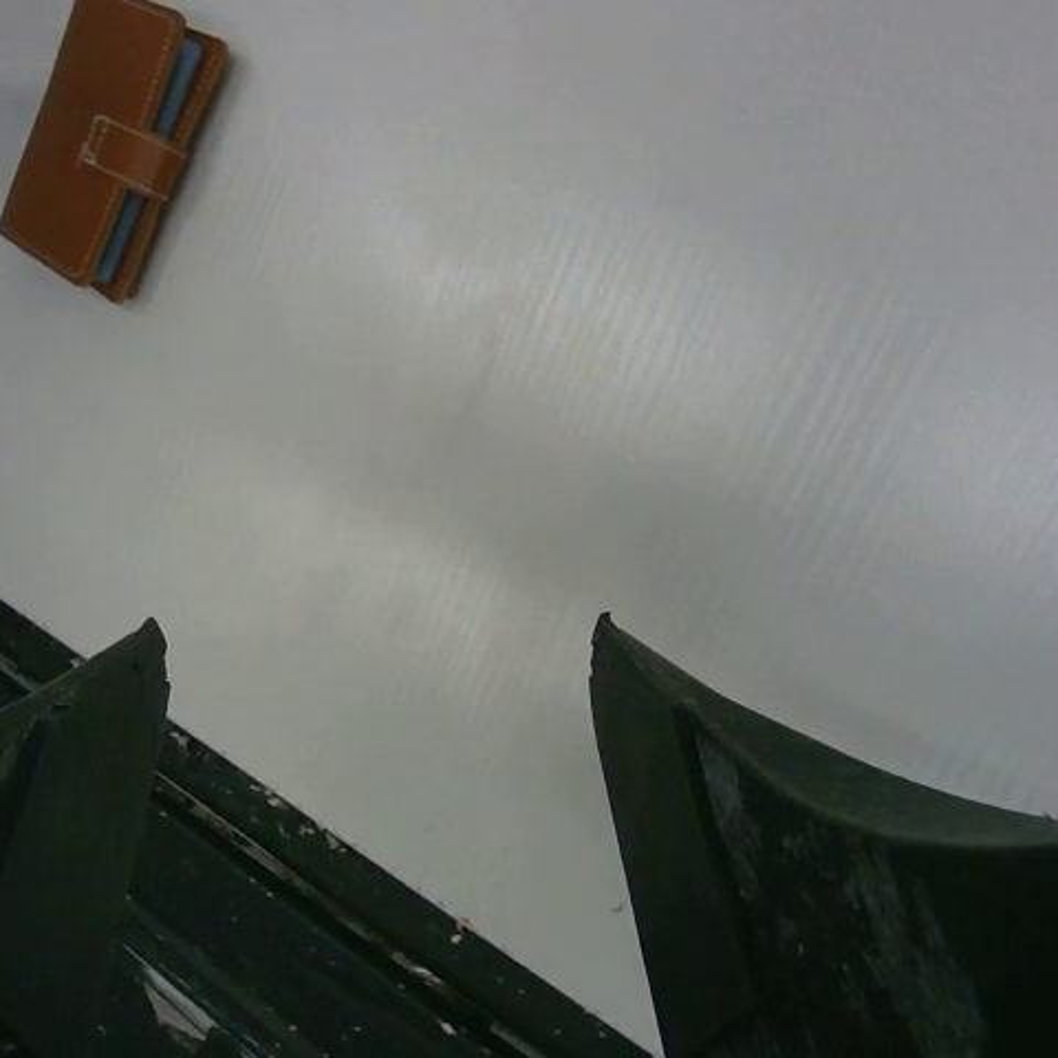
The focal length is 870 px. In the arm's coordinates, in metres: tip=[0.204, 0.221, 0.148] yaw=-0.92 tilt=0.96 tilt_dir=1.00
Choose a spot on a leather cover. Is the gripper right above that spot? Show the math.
Leather cover: at (93, 153)
Spot straight below the gripper: (580, 597)
Gap right in the image: about -0.174 m
Gap up in the image: about 0.163 m
Image right, in the arm's axes = (cos(yaw), sin(yaw)) = (cos(-0.92), sin(-0.92)) = (0.606, -0.796)
Image up, in the arm's axes = (-sin(yaw), cos(yaw)) = (0.796, 0.606)
Move = gap right * image right + gap up * image up = -0.174 * (0.606, -0.796) + 0.163 * (0.796, 0.606) = (0.024, 0.237) m
New position = tip + move = (0.204, 0.221) + (0.024, 0.237) = (0.228, 0.458) m
Distance to move = sqrt(0.024^2 + 0.237^2) = 0.238 m
Lined up (within 0.02 m)? 0.238 >= 0.02, so no
